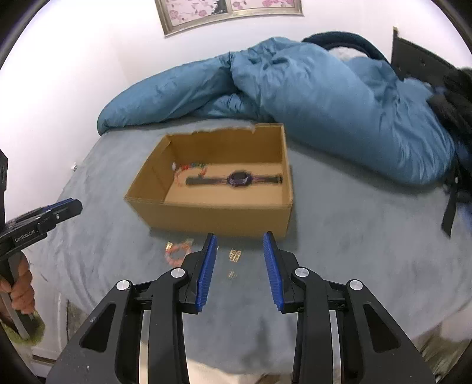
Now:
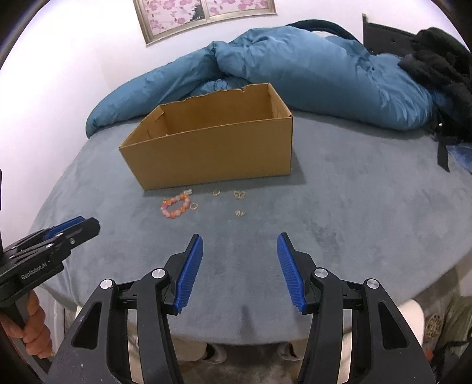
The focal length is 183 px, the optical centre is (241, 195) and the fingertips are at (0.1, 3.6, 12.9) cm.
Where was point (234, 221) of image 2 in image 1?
[227, 281]
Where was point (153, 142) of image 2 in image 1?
[155, 205]
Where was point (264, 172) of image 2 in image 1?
[260, 236]
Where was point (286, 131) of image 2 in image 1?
[284, 216]
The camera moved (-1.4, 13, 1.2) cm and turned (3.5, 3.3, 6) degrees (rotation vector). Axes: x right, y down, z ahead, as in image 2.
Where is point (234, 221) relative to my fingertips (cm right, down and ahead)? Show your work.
In image 1: (227, 281)
Lens distortion: too large to triangulate
Estimated depth ≈ 26.7 cm
Right of the camera = (x - centre x) · depth / focal length = (234 - 241) · 26.7 / 183 = -1.0 cm
Down from the camera = (y - centre y) · depth / focal length = (221 - 195) · 26.7 / 183 = 3.8 cm
Offset = (right, down, depth) - fingertips = (-1.0, 3.8, 26.7) - (0.1, 3.6, 12.9) = (-1.1, 0.2, 13.8) cm
Would closing now pinch that exact spot? no
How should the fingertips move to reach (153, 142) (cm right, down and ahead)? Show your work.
In image 1: (155, 205)
Lens distortion: too large to triangulate
Estimated depth ≈ 25.8 cm
Right of the camera ≈ -13.9 cm
Down from the camera ≈ -8.4 cm
Offset = (right, down, depth) - fingertips = (-13.9, -8.4, 25.8) - (0.1, 3.6, 12.9) = (-14.0, -12.0, 12.9) cm
Would closing now pinch that exact spot? no
